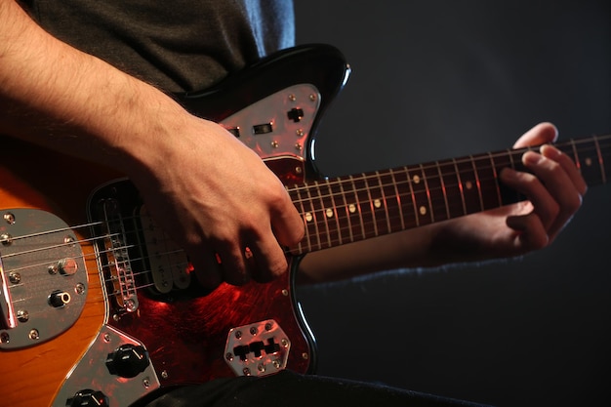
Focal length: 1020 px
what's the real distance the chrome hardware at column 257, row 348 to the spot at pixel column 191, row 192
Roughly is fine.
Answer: The distance is about 147 mm.
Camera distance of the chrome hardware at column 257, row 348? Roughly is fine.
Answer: Close to 805 mm.
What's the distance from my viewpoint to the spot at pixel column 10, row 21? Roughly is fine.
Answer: Looks like 700 mm.
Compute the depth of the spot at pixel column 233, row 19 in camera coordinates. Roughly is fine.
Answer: I'd estimate 880 mm.
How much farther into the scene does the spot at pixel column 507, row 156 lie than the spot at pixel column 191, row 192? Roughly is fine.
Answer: by 245 mm
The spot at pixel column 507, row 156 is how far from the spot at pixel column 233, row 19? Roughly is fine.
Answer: Looks like 300 mm.
